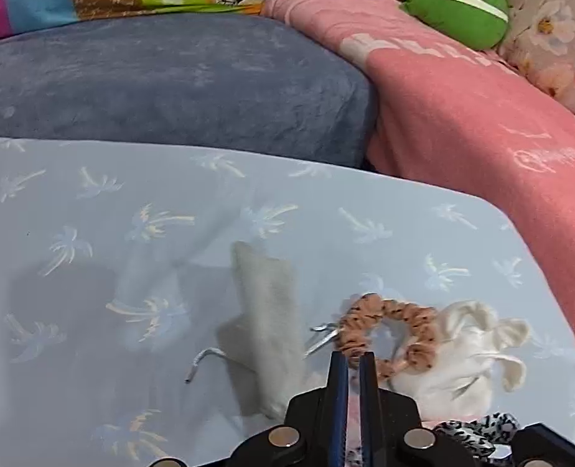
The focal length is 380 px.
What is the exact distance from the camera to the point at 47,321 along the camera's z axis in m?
0.22

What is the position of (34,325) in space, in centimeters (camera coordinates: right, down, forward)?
(-17.6, 5.6, 21.4)

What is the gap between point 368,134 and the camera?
0.72 meters

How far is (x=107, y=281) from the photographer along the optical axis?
0.827 feet

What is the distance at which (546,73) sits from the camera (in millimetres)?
893

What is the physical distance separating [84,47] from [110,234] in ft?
1.52

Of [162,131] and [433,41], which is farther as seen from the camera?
[433,41]

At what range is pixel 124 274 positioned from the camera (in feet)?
0.85

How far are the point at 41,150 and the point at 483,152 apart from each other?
563mm

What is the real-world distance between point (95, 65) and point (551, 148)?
75.6 centimetres

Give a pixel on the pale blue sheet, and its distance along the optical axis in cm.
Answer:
[37, 294], 23.1 cm

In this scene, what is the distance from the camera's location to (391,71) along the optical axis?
61.9 cm

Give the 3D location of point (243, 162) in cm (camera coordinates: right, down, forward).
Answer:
(-4.5, -7.0, 37.6)

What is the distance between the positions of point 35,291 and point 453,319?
0.959ft

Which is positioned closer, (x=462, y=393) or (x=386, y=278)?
(x=462, y=393)

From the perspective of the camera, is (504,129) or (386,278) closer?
(386,278)

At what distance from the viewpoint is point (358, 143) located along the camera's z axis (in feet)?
2.41

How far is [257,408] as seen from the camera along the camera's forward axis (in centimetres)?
21.0
